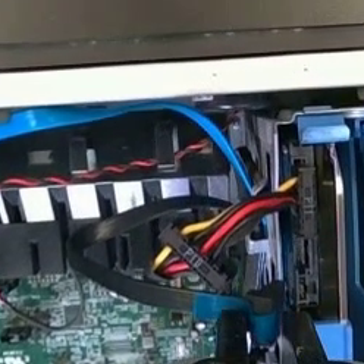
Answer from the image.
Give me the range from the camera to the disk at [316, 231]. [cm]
20.3 centimeters
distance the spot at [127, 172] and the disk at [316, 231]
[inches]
3.5 inches
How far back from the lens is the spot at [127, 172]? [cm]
25.2 centimeters
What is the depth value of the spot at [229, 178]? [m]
0.254 meters
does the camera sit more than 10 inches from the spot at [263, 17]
no
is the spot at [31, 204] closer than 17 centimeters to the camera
no
